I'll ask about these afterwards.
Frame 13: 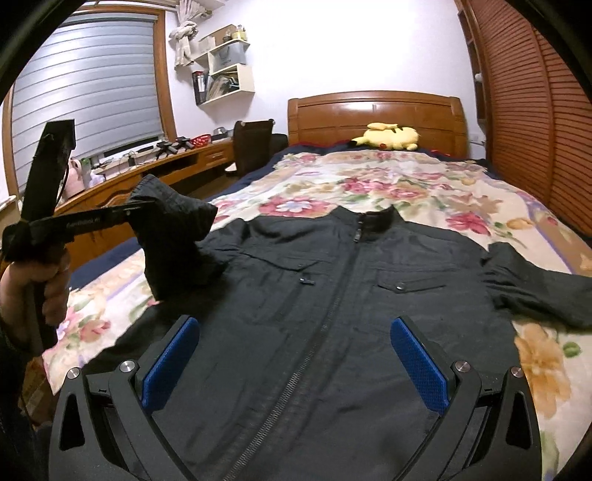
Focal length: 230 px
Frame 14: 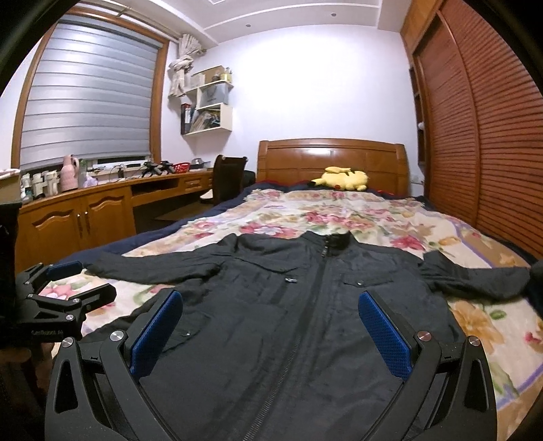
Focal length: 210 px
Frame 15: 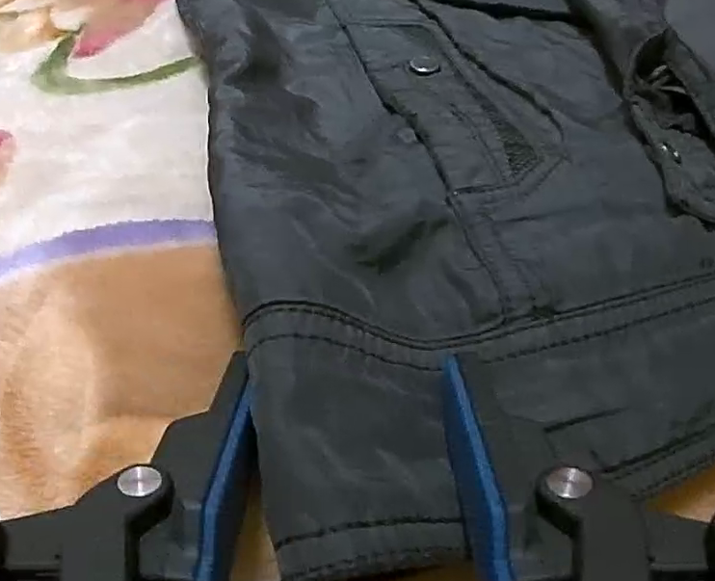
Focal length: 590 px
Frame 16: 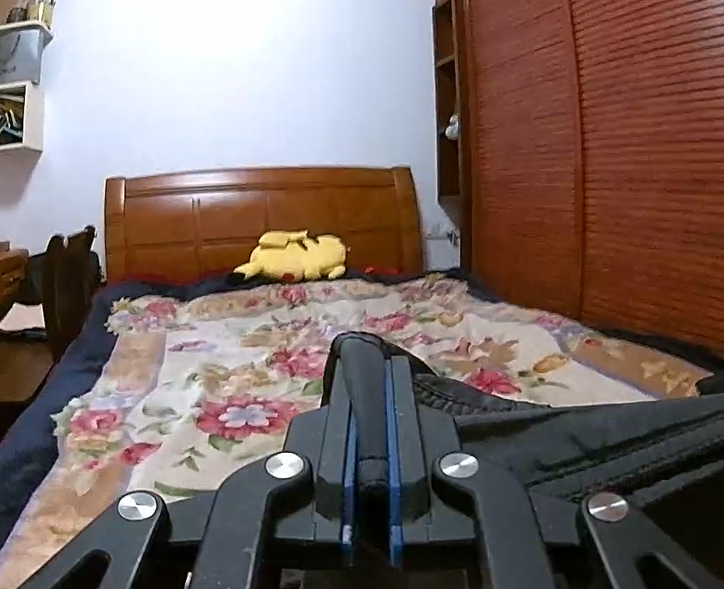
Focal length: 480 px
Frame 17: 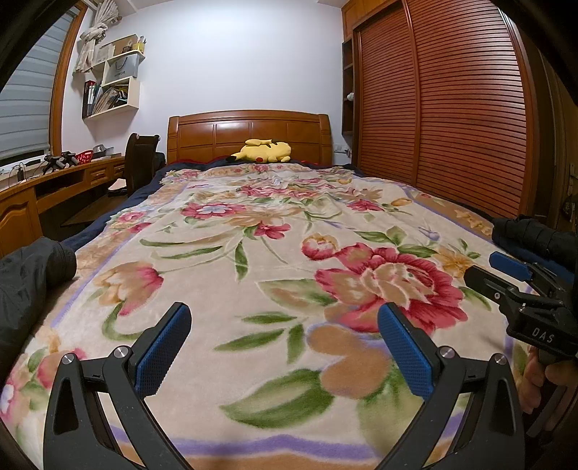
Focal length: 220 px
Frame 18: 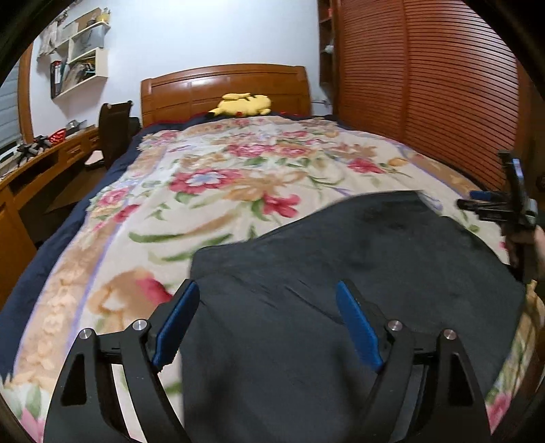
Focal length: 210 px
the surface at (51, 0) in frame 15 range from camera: 0.31 m
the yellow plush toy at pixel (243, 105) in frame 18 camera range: 1.28 m
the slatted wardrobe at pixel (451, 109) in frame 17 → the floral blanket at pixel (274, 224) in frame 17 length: 0.98 m
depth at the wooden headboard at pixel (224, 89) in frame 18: 1.33 m
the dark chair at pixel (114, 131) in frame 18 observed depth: 0.81 m
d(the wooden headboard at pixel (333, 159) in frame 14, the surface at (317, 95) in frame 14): 0.70 m
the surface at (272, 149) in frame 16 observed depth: 2.02 m
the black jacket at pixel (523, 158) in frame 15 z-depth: 0.18 m
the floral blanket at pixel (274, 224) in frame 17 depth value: 0.57 m
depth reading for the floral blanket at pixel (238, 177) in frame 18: 0.56 m
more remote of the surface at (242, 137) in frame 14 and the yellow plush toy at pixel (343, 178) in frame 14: the surface at (242, 137) in frame 14
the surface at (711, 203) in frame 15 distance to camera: 0.16 m
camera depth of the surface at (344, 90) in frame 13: 1.56 m
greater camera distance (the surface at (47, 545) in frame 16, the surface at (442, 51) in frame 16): the surface at (442, 51) in frame 16
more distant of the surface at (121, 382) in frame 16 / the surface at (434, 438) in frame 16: the surface at (121, 382) in frame 16
